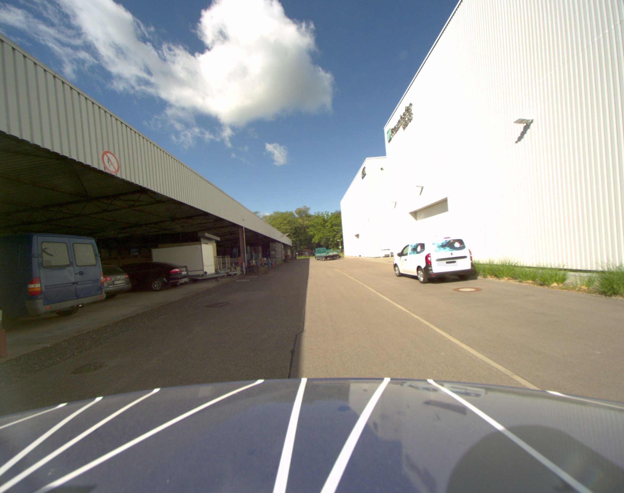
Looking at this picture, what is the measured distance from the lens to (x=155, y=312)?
7.53 metres

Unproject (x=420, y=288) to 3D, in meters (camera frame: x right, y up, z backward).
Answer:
(4.23, -1.66, -9.76)

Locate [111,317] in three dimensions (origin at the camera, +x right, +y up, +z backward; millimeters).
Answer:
(-5996, -2131, -7043)

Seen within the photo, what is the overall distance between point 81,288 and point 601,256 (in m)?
15.4

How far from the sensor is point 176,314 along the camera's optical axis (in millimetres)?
7198

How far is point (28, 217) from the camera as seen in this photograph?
13.5 m

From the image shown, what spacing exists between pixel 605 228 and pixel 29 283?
15.6 metres

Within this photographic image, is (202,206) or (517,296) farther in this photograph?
(202,206)

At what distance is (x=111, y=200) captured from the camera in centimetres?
1213

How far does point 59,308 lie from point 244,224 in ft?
47.3

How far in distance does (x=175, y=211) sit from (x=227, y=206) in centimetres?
478

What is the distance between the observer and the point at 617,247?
7.57 m

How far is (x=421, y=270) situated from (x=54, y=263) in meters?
12.2

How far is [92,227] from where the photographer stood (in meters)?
18.1

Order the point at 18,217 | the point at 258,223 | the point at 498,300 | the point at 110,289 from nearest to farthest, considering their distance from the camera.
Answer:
the point at 498,300 → the point at 110,289 → the point at 18,217 → the point at 258,223

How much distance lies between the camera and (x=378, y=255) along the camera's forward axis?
3557 cm

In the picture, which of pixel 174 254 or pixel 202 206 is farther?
pixel 174 254

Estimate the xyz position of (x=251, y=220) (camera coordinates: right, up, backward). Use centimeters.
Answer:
(-553, 236, -2217)

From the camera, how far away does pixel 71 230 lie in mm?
17966

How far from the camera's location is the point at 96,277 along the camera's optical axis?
6.94m

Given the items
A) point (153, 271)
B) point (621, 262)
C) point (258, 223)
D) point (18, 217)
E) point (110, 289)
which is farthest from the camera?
point (258, 223)

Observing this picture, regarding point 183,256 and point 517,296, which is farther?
point 183,256

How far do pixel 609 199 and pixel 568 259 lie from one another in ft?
7.46
